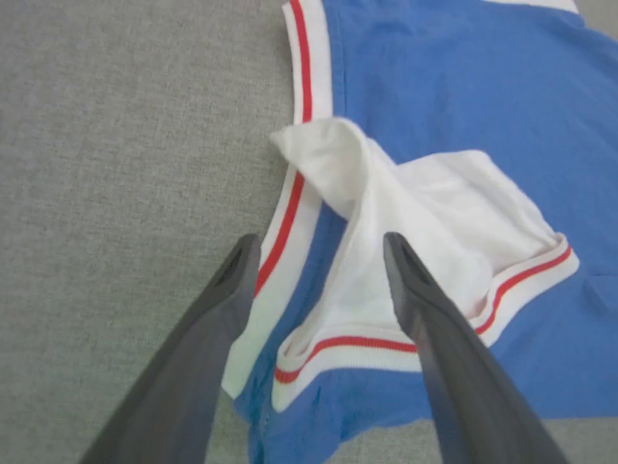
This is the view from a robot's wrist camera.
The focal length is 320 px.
Q1. ok so the surface at x=438, y=211 and the surface at x=105, y=100, which one is further away from the camera in this shot
A1. The surface at x=438, y=211.

Q2. Check whether the distance from the camera to the surface at x=201, y=317 is below 0.04 m. Yes or no?
A2. No.

Q3. closest to cam between the folded sleeve at pixel x=413, y=258 and the surface at x=133, y=356?
A3. The folded sleeve at pixel x=413, y=258.

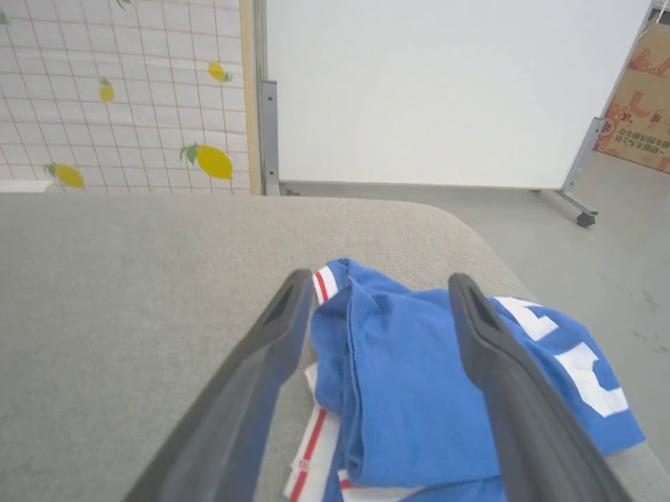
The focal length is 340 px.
Q4. ok so the garment at pixel x=403, y=390 and the white board at pixel x=438, y=91, which one is further away from the camera in this shot
A4. The white board.

Q5. Check whether the distance from the camera to the cardboard box at pixel x=668, y=104 is below 1.2 m. Yes or no?
A5. No.

Q6. closest to cam between the surface at x=308, y=90 and the surface at x=104, y=422?
A6. The surface at x=104, y=422.

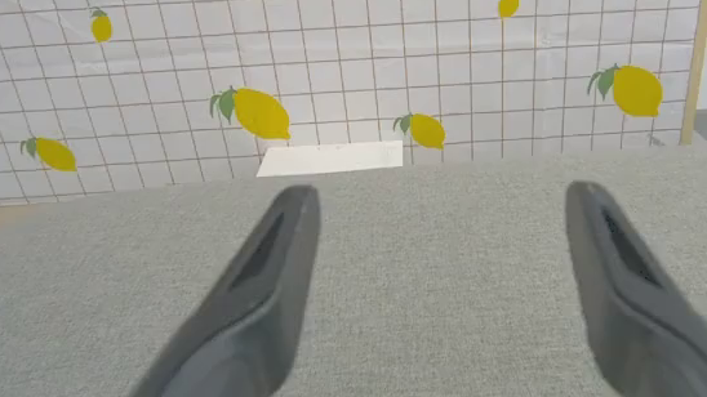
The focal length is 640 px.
Q7. ok so the surface at x=666, y=58 and the surface at x=436, y=291, which one is further away from the camera in this shot
A7. The surface at x=666, y=58.

Q8. Check whether the distance from the camera to the surface at x=445, y=393 is below 0.6 m. Yes or no?
A8. Yes.

Q9. closest to cam between the surface at x=115, y=228 and the surface at x=409, y=58?
A9. The surface at x=115, y=228.

